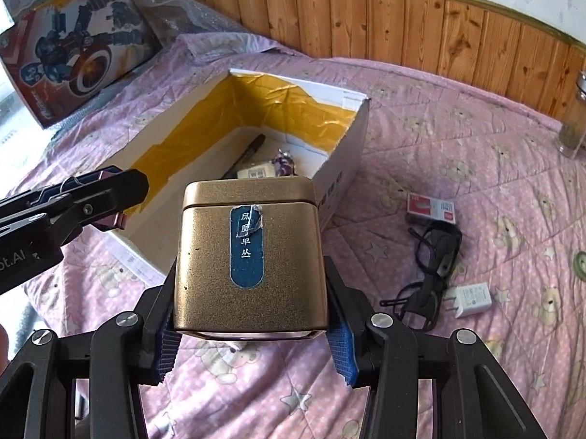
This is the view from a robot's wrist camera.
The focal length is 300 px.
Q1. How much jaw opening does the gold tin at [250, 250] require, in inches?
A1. 1.7 in

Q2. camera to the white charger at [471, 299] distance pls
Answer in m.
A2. 0.233 m

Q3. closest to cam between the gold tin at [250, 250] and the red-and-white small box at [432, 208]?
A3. the gold tin

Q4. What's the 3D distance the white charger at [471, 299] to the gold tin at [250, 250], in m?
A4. 0.291 m

